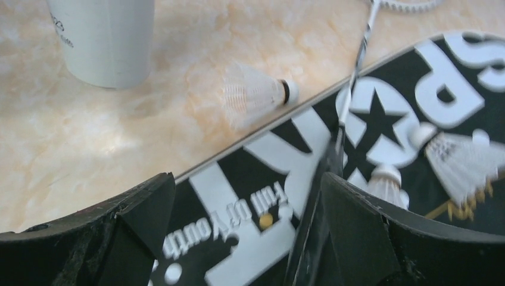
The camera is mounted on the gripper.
How far to the side of the end effector does the white shuttlecock @ (272, 92) lie? No need to be exact.
=> right 25 mm
